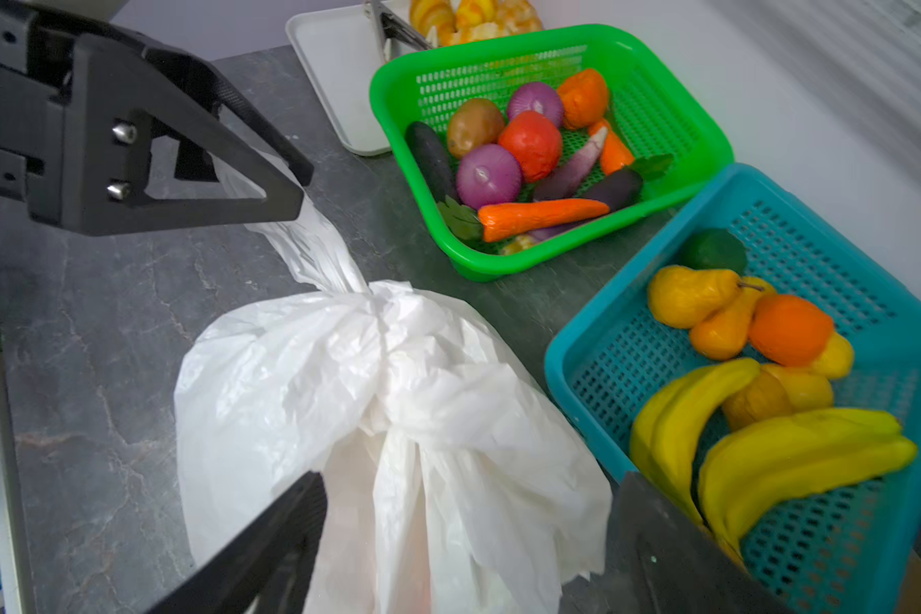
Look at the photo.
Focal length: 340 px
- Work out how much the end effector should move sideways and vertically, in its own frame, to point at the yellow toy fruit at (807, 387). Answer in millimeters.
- 336 mm to the right and 140 mm down.
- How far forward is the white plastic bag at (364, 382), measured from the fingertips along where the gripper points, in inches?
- About 2.5 in.
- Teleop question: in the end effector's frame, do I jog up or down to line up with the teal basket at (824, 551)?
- Down.
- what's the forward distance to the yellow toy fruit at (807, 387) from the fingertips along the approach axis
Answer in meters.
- About 0.200 m.
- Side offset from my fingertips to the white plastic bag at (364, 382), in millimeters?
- 47 mm to the left.
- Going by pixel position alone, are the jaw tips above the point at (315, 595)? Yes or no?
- Yes.
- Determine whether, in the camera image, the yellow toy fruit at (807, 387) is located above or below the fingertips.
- Above.
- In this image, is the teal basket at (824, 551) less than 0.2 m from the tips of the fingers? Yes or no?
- No.
